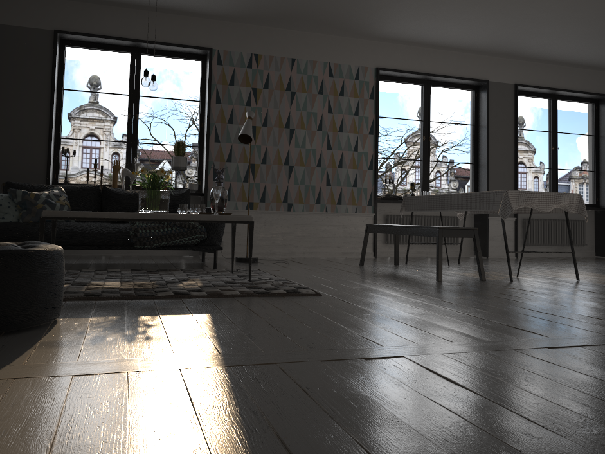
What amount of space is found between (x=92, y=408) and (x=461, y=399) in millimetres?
972

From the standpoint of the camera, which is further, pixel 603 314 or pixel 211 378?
pixel 603 314

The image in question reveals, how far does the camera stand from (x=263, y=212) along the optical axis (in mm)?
7289

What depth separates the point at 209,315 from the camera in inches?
113

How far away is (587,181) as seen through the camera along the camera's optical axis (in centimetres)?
4736

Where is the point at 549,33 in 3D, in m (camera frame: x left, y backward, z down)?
(-3.23, -7.23, -2.52)

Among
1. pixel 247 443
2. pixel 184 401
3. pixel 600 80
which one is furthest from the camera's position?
pixel 600 80

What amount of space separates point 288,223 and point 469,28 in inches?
135

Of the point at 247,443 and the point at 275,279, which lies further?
the point at 275,279

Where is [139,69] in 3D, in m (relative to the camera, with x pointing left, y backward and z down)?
(2.03, -6.99, -1.96)

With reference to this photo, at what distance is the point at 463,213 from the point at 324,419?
5.78 metres

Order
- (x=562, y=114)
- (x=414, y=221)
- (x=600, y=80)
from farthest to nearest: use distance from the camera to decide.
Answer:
(x=562, y=114) → (x=600, y=80) → (x=414, y=221)

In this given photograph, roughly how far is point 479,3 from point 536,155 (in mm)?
43148

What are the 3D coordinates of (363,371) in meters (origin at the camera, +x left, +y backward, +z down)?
(-0.20, -1.87, 0.46)

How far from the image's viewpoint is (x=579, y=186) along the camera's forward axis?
4712cm

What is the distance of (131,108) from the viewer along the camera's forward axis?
6987mm

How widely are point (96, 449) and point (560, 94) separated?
9.25m

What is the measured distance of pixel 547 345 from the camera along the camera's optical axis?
2.32 meters

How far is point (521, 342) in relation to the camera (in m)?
2.36

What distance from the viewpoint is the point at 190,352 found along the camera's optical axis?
6.82 feet

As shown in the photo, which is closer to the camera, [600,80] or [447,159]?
[600,80]

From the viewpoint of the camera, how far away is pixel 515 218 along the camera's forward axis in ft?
27.7

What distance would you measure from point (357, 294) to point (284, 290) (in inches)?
19.1
